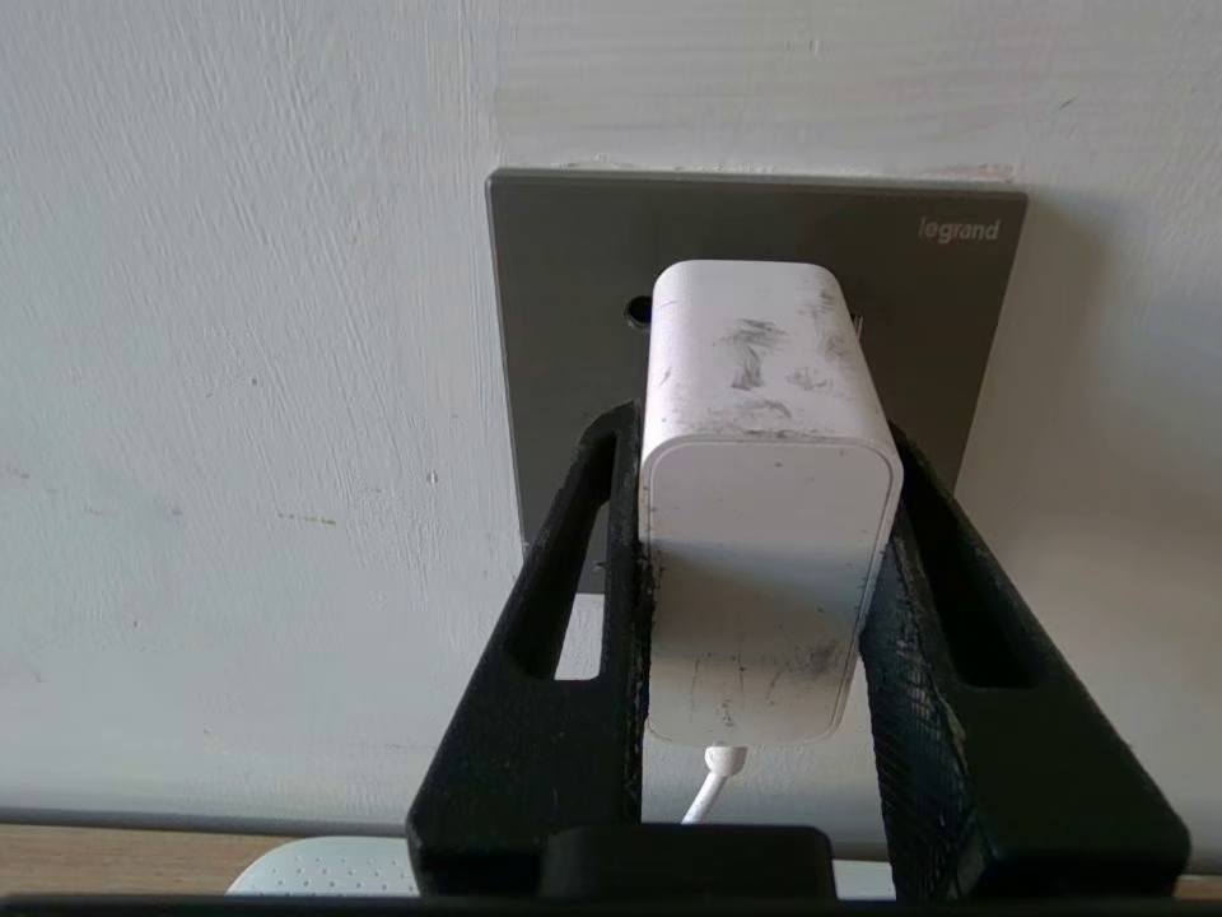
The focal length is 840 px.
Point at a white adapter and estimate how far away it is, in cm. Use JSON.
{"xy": [769, 511], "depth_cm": 9.9}
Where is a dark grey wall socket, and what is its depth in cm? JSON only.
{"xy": [954, 320], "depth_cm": 15.0}
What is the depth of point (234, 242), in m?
0.155
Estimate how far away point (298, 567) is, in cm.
19.6
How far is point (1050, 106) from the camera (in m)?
0.141
